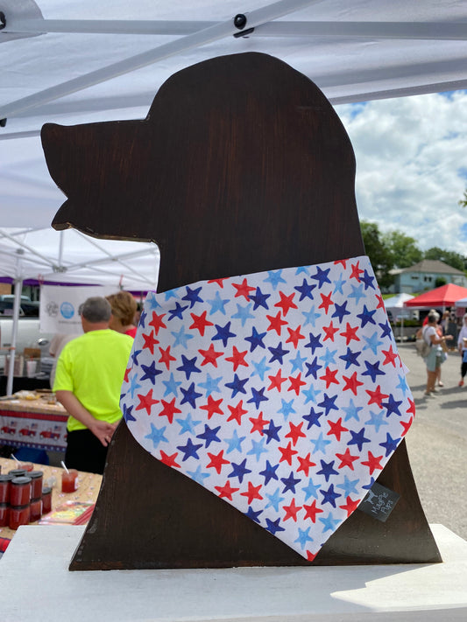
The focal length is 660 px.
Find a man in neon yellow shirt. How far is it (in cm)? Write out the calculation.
Pixel: (92, 386)
Endpoints: (85, 470), (99, 297)
Size in the image = sqrt((99 - 85)^2 + (470 - 297)^2) = 174 px
Physical size ≈ 92.0 cm
Depth = focal length * physical size / size in the image = 660 * 92.0 / 174 = 349.0 cm
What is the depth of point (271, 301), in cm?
146.7
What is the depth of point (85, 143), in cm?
144.8
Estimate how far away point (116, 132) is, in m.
1.454
